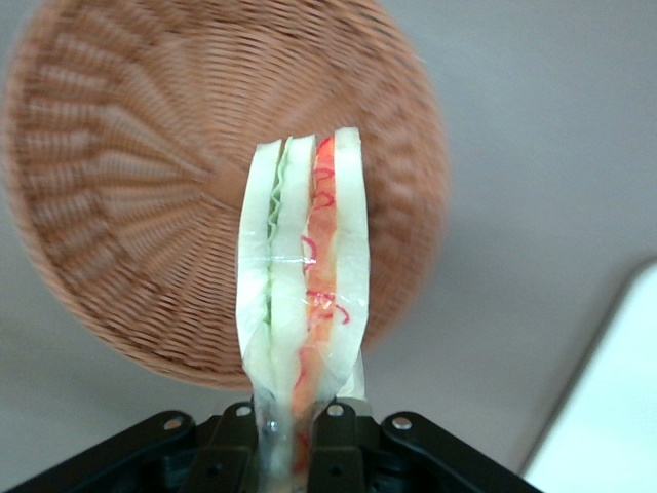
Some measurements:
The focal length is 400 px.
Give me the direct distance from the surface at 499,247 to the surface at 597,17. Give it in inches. 6.4
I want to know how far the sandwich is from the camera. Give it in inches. 5.5
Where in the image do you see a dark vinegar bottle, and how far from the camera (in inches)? Not found
